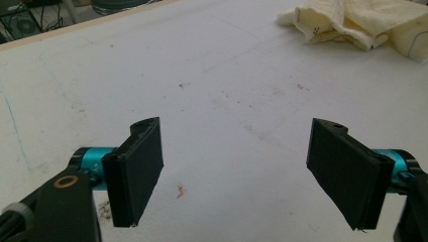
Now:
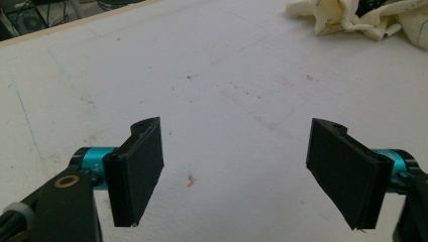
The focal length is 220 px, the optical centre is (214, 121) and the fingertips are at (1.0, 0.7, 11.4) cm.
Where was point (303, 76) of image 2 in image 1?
[294, 85]
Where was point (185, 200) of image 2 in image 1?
[174, 211]
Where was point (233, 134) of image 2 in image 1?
[224, 144]
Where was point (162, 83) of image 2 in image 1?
[154, 91]
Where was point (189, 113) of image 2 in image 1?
[180, 122]
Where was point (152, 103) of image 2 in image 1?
[144, 111]
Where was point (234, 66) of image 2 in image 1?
[226, 74]
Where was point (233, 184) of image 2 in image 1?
[223, 194]
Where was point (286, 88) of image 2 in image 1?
[277, 97]
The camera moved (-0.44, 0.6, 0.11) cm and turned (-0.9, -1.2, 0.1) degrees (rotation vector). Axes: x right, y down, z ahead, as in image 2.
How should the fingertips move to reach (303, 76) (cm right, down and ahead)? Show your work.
Match in image 1: (294, 85)
Lens distortion: small
Corrected for the turn = (294, 85) rotated by (0.9, 1.2, -0.1) degrees = (299, 81)
Parallax in y = 81 - 76 = 5 px, too small to triangulate
Estimated depth ≈ 27.0 cm
Right of the camera = (x - centre x) * depth / focal length = (303 - 214) * 27.0 / 220 = 10.9 cm
Down from the camera = (y - centre y) * depth / focal length = (76 - 121) * 27.0 / 220 = -5.5 cm
From the fingertips = (right, down, depth) - fingertips = (10.9, -5.5, 27.0) - (1.0, 0.7, 11.4) = (9.9, -6.2, 15.6) cm
Between the fingers? no
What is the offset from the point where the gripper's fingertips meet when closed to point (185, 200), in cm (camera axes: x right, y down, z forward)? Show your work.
Match in image 1: (174, 211)
Lens distortion: small
Corrected for the turn = (174, 211) rotated by (0.9, 1.2, -0.1) degrees = (179, 207)
Parallax in y = 207 - 200 = 7 px, too small to triangulate
Estimated depth ≈ 16.9 cm
Right of the camera = (x - centre x) * depth / focal length = (185 - 214) * 16.9 / 220 = -2.2 cm
Down from the camera = (y - centre y) * depth / focal length = (200 - 121) * 16.9 / 220 = 6.1 cm
From the fingertips = (right, down, depth) - fingertips = (-2.2, 6.1, 16.9) - (1.0, 0.7, 11.4) = (-3.2, 5.4, 5.5) cm
Between the fingers? no
